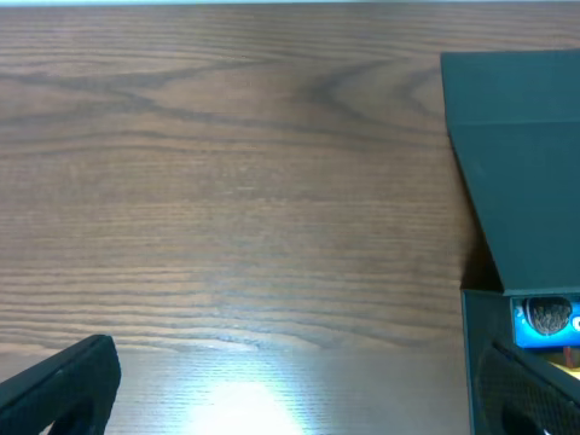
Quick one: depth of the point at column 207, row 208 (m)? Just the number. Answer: 0.388
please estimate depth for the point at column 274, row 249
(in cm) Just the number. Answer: 38.3
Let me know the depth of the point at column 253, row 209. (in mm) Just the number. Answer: 388
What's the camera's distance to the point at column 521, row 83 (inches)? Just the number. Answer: 15.7
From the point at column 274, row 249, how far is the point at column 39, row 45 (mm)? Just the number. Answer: 325
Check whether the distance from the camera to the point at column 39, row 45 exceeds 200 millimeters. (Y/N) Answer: Y
